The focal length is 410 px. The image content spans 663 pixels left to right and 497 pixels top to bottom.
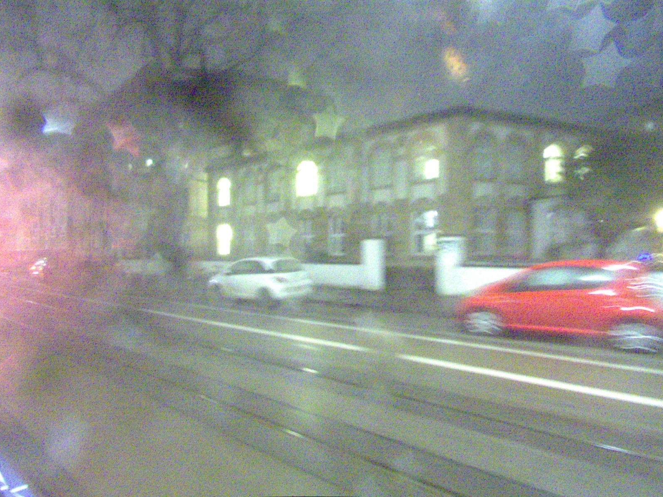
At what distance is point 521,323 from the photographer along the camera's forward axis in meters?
7.69

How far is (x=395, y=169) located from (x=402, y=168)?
0.47 m

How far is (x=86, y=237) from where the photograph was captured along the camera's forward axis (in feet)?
157

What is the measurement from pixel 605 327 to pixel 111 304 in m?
13.1

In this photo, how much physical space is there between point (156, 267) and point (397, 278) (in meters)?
15.7

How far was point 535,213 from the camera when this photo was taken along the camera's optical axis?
2111 centimetres

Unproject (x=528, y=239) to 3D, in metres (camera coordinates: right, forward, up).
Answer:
(9.86, 21.17, 0.46)

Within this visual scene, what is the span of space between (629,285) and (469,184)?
13.3m

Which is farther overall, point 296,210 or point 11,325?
point 296,210

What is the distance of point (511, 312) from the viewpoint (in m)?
7.77

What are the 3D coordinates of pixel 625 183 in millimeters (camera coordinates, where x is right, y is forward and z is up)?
(9382, 13625, 2028)

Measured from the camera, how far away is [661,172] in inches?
575

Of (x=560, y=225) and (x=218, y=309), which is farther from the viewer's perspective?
(x=560, y=225)

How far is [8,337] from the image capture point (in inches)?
298

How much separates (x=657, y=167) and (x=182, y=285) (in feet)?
58.9

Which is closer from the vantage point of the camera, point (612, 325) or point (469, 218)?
point (612, 325)

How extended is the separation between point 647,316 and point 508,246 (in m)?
14.5

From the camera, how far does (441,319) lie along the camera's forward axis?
33.4 feet

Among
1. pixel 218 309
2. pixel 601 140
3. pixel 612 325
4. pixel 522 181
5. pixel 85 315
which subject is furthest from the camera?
pixel 522 181

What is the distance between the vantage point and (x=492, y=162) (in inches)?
811

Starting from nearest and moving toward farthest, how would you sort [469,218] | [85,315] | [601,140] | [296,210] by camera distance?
[85,315] → [601,140] → [469,218] → [296,210]

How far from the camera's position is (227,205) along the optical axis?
3122 centimetres

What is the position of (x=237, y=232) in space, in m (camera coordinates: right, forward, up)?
(-6.89, 29.92, 1.10)
